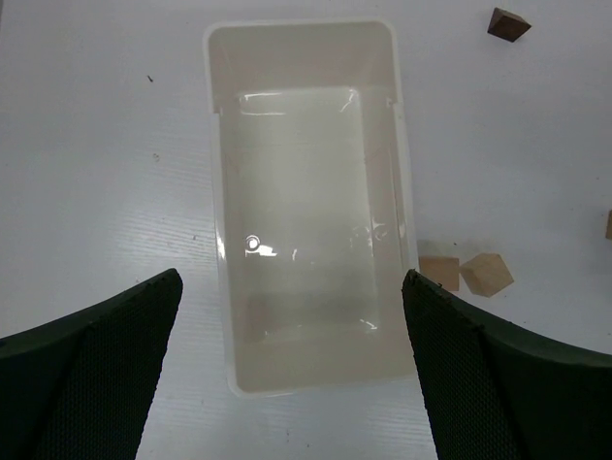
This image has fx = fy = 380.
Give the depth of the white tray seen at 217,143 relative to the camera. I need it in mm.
268
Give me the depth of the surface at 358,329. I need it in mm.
360
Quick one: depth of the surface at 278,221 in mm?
357
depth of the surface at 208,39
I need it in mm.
273
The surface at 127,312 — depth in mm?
105
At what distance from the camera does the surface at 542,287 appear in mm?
377
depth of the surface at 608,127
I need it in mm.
391
